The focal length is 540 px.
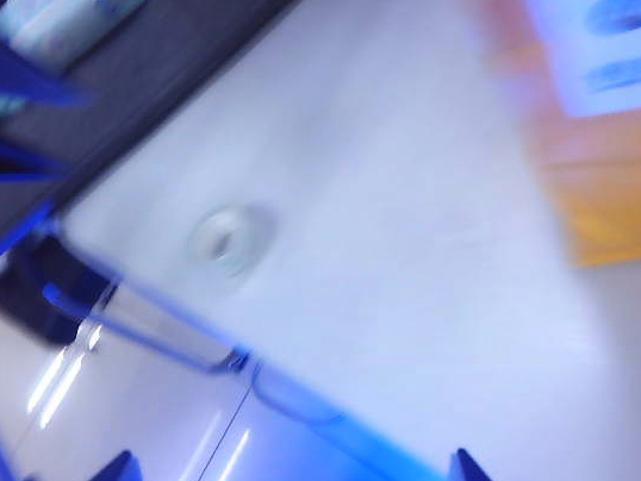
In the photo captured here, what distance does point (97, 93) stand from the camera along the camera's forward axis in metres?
0.49

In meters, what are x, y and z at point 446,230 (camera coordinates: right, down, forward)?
(0.066, -0.005, 0.281)

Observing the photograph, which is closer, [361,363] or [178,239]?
[361,363]

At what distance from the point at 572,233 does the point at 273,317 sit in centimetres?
16.7

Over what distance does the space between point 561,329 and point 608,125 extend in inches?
4.76

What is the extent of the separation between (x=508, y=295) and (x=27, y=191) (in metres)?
0.40

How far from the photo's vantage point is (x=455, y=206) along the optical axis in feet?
0.93

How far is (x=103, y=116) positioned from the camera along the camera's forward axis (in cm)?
47.1

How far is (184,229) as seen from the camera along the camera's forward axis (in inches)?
15.42

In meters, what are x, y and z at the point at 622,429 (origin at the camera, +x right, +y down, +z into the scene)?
(0.117, 0.073, 0.205)

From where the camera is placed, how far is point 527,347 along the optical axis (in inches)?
9.28

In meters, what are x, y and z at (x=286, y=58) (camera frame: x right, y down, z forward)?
(-0.026, -0.138, 0.416)

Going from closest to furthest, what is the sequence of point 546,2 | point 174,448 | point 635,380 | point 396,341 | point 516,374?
point 546,2
point 635,380
point 516,374
point 396,341
point 174,448

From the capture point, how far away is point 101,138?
1.495 feet

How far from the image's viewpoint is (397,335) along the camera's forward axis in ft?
0.89

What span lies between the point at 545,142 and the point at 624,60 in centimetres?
3.7

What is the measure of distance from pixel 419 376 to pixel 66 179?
0.34 metres

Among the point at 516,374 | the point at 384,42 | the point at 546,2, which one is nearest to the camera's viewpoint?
the point at 546,2

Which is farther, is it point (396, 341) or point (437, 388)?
point (396, 341)

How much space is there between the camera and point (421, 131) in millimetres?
318

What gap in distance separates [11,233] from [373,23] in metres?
0.33

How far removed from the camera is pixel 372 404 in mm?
262

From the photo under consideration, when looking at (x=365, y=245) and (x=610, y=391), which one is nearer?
(x=610, y=391)
